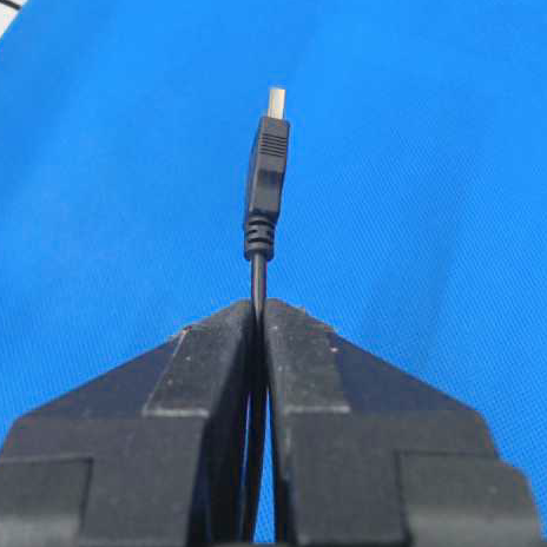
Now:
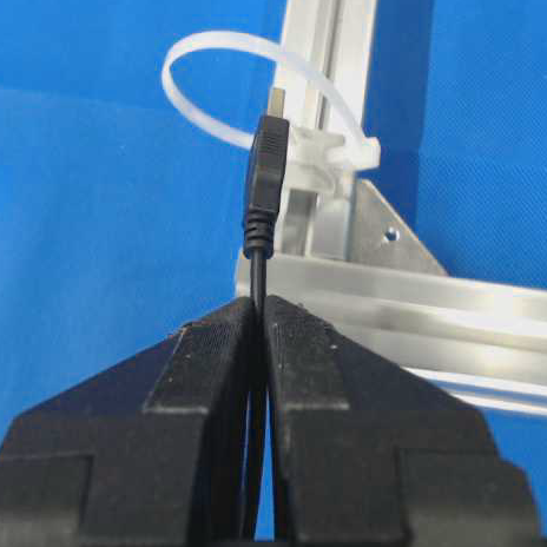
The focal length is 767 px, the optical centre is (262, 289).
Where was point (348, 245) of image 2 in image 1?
out of view
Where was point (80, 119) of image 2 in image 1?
out of view
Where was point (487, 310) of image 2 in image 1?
out of view
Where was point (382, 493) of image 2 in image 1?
on the gripper
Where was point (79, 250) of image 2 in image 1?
out of view
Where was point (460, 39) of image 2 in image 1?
out of view
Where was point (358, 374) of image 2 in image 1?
on the gripper
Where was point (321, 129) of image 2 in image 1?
out of view
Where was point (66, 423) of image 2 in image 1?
on the gripper
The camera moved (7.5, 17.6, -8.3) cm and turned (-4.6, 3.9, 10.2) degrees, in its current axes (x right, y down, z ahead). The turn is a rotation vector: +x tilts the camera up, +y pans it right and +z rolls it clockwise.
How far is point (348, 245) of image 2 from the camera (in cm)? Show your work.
Match in image 1: out of view, so can't triangulate
Estimated depth ~ 22.4 cm
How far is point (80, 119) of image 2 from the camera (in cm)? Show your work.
Match in image 1: out of view, so can't triangulate
Estimated depth ~ 27.2 cm
